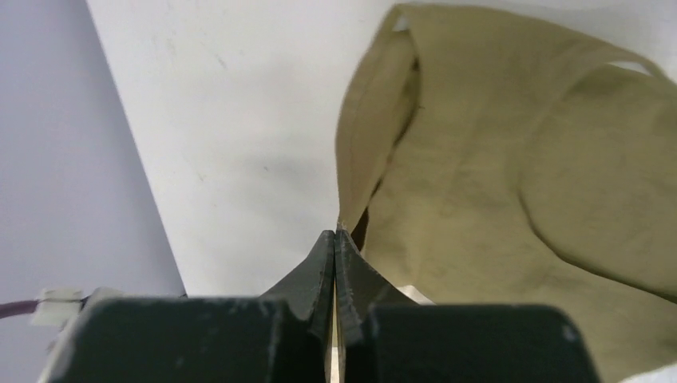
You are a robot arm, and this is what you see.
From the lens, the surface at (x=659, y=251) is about 0.19 meters away.
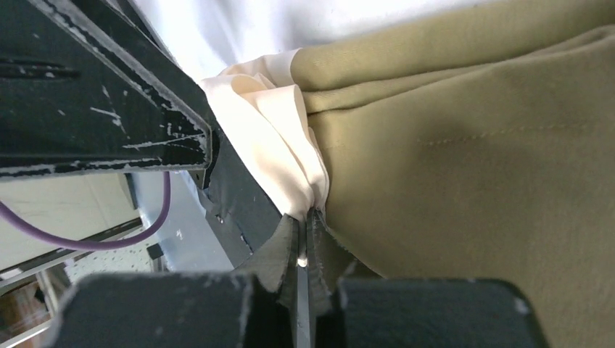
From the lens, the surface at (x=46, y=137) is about 0.08 meters away.
